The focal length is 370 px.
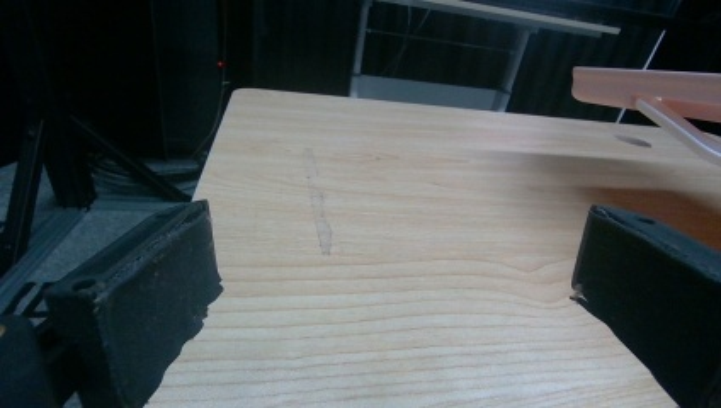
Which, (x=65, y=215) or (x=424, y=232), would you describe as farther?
(x=65, y=215)

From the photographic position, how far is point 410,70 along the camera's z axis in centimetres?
126.1

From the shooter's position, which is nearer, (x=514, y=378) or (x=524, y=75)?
(x=514, y=378)

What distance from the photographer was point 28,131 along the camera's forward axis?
795mm

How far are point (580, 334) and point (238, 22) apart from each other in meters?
1.088

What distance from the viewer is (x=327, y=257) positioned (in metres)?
0.205

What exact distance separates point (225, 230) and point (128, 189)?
103.1 centimetres

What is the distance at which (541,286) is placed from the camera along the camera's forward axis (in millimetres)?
209

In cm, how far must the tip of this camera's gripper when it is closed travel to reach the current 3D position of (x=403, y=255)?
10.7

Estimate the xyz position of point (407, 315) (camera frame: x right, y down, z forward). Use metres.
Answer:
(0.022, 0.053, 0.177)

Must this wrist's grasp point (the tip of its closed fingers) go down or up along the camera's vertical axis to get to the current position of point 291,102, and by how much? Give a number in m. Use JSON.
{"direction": "up", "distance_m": 0.125}

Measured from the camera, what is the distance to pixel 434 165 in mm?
332

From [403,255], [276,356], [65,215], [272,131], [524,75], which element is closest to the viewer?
[276,356]

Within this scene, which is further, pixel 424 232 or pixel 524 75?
pixel 524 75

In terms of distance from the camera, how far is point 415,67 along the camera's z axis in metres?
1.257

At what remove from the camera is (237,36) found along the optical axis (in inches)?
40.13

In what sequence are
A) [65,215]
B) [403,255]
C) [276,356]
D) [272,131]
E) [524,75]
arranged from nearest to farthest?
[276,356]
[403,255]
[272,131]
[65,215]
[524,75]

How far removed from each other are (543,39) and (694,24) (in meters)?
0.498

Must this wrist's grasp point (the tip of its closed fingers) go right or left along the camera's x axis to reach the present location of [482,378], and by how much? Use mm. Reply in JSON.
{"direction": "right", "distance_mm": 41}

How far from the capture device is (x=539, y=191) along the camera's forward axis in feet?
1.046

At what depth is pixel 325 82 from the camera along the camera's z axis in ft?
4.067

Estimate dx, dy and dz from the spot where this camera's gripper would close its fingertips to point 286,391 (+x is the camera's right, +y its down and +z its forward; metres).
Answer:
(-0.037, 0.062, 0.022)

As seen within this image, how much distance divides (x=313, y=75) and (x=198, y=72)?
14.01 inches

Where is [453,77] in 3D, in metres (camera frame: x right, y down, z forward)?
(0.325, -0.447, 1.294)

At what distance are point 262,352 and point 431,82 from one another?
1262 millimetres

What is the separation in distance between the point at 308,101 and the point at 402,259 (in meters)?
0.287

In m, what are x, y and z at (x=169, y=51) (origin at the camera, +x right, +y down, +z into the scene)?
(-0.553, -0.441, 1.058)
